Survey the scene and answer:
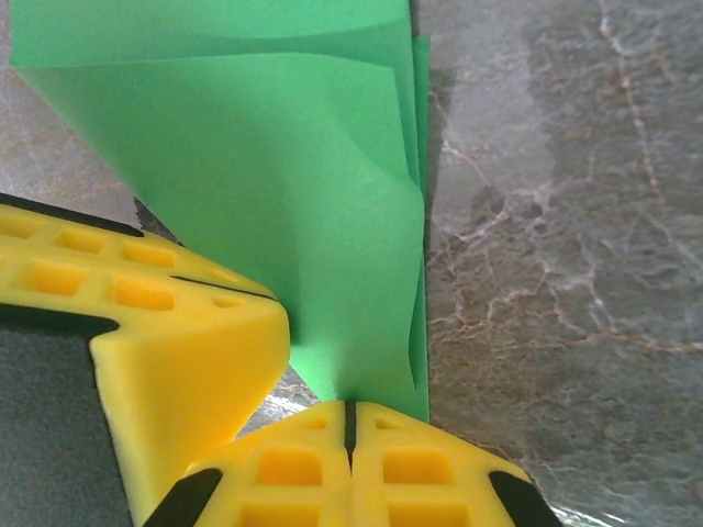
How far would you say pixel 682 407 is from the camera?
0.06 m

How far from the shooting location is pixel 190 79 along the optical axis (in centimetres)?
7.5

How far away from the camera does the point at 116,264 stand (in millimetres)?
74

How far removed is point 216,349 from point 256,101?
4.1cm

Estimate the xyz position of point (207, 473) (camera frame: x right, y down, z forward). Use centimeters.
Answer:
(-2.2, 3.1, 6.2)

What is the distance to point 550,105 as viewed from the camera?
5.6 cm

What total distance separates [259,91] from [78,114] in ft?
0.17

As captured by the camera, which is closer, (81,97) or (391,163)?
(391,163)

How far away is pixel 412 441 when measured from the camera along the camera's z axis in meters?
0.07

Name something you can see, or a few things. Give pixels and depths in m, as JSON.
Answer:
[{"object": "bench", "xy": [550, 220], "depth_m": 0.061}]

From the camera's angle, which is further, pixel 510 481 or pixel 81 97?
pixel 81 97

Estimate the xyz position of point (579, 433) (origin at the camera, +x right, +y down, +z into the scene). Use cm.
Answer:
(3.7, 2.9, 7.0)

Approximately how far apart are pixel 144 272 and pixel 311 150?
0.119 feet

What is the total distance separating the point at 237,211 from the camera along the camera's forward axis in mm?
83

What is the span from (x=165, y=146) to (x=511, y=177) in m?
0.07

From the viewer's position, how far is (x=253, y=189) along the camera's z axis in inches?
3.11

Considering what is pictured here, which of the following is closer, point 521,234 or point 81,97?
point 521,234

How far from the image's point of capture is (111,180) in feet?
0.35
